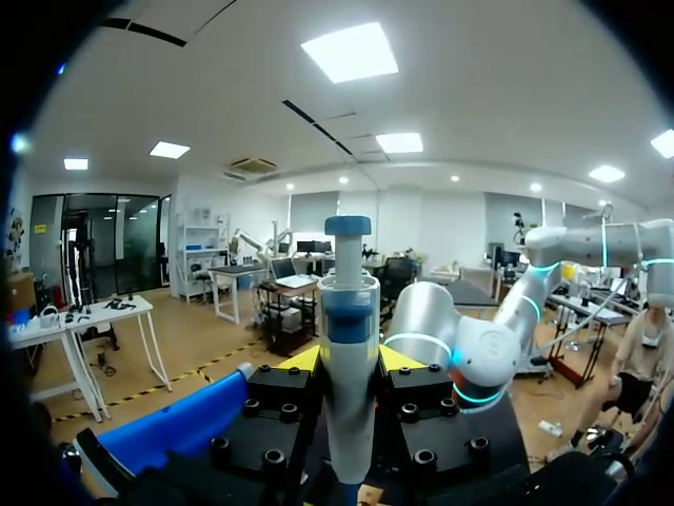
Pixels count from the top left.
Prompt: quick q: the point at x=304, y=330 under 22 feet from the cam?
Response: yes

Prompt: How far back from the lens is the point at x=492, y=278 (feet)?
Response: 14.1

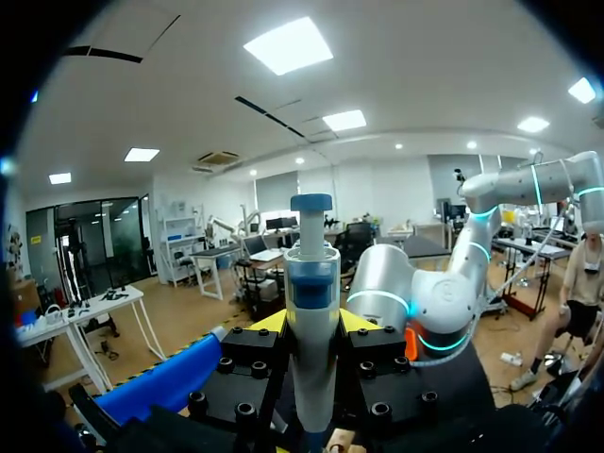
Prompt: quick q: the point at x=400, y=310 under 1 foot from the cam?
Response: yes

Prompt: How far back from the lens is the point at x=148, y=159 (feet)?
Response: 8.5

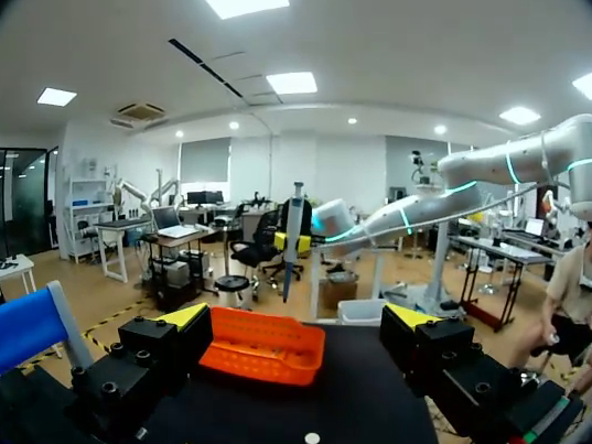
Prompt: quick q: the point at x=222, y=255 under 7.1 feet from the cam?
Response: no

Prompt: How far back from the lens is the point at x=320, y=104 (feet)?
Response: 11.1

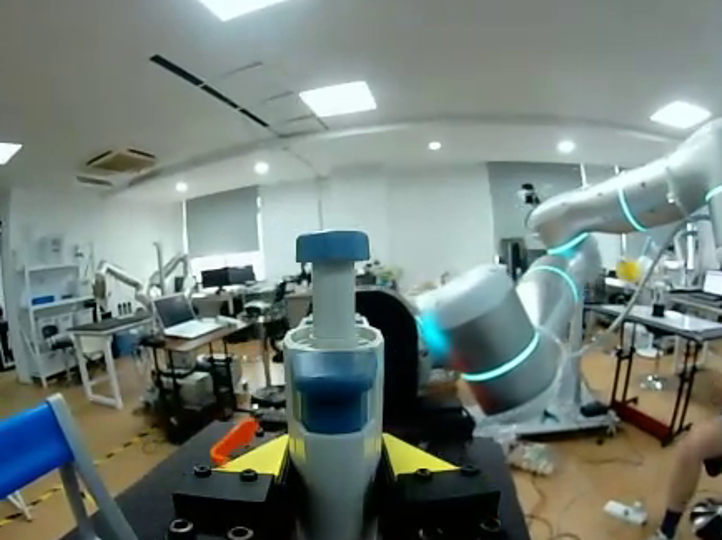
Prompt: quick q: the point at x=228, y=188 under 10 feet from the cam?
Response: no

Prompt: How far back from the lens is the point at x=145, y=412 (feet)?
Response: 7.8

